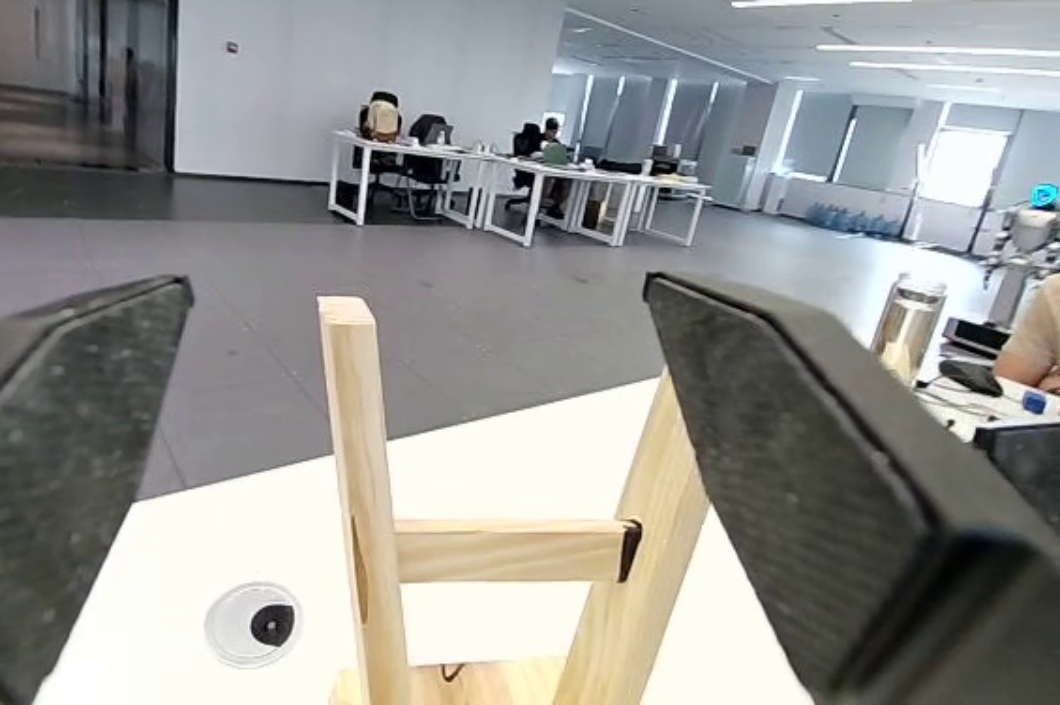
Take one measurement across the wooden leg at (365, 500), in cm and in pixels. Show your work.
True span ≈ 1.4 cm
Endpoints: (341, 503), (390, 499)
Span in the image = sqrt((390 - 341)^2 + (503 - 499)^2) = 49 px
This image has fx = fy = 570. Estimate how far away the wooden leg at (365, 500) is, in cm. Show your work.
Depth = focal length * true span / span in the image = 570 * 1.4 / 49 = 16.3 cm
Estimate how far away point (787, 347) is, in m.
0.063
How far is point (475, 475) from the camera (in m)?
0.514
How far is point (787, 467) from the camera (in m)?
0.062
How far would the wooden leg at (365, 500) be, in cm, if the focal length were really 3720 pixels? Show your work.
Depth = focal length * true span / span in the image = 3720 * 1.4 / 49 = 106.3 cm
